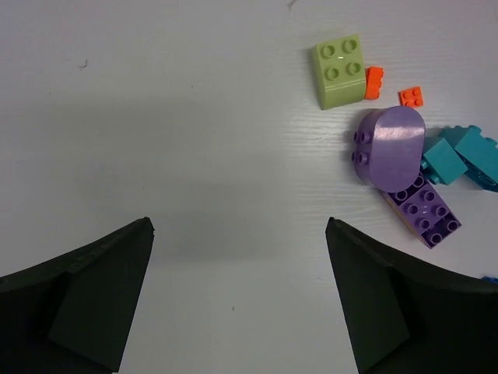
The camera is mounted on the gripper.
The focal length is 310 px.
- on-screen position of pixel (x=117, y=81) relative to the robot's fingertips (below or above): Above
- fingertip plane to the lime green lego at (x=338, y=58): 13.2 cm
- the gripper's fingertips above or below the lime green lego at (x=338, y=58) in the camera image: Below
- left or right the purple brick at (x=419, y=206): Right
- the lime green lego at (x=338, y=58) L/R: Right
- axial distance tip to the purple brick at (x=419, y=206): 5.8 cm
